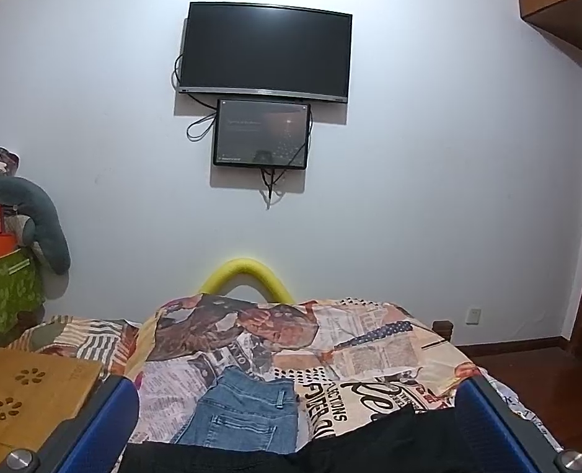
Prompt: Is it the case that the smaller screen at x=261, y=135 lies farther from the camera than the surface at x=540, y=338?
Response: No.

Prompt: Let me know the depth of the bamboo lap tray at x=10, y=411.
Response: Approximately 1.8 feet.

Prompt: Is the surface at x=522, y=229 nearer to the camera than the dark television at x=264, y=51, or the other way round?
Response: The dark television at x=264, y=51.

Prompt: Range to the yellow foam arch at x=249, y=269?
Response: Approximately 5.5 feet.

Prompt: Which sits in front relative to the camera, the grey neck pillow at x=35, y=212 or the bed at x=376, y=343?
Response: The bed.

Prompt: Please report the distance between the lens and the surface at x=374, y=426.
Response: Approximately 1.7 feet.

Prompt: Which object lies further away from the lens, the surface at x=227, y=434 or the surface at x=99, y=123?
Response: The surface at x=99, y=123.

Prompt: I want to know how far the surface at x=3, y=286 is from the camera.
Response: Approximately 3.9 feet.

